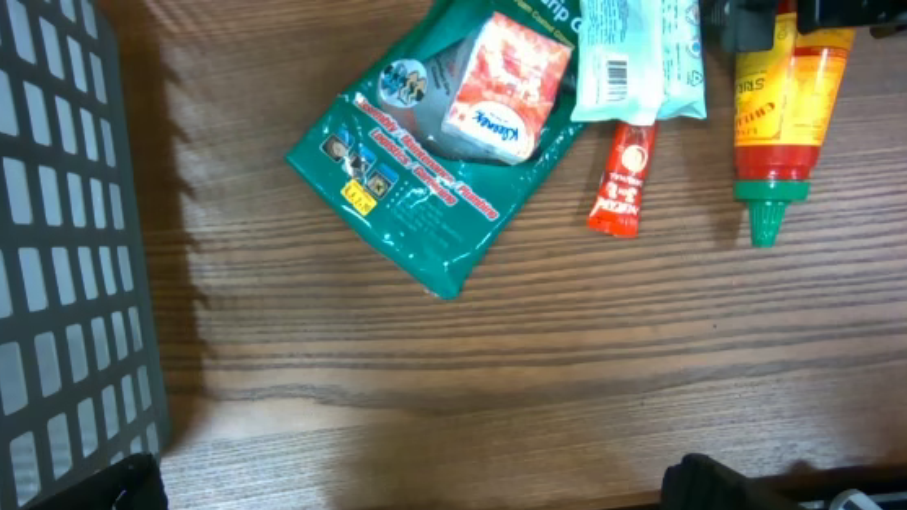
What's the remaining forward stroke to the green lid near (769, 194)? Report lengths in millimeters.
245 millimeters

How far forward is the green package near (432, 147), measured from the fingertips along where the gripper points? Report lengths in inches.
10.3 inches

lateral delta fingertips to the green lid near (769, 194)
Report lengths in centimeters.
Right: 21.3 centimeters

